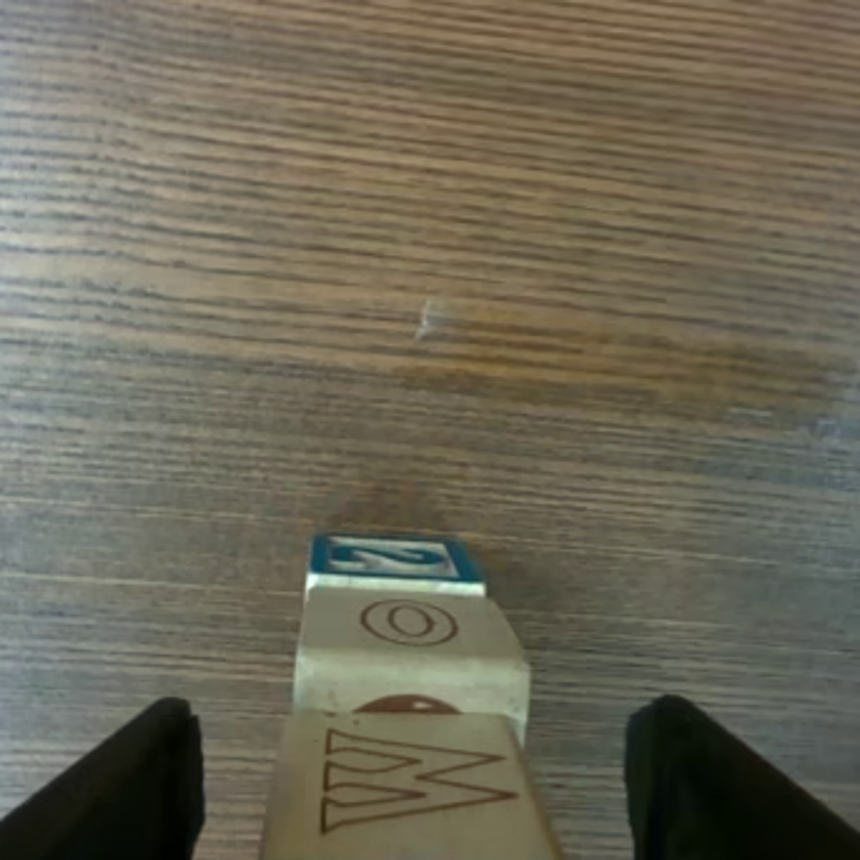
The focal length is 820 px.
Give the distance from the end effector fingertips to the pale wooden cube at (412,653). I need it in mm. I'd put it at 12 mm.
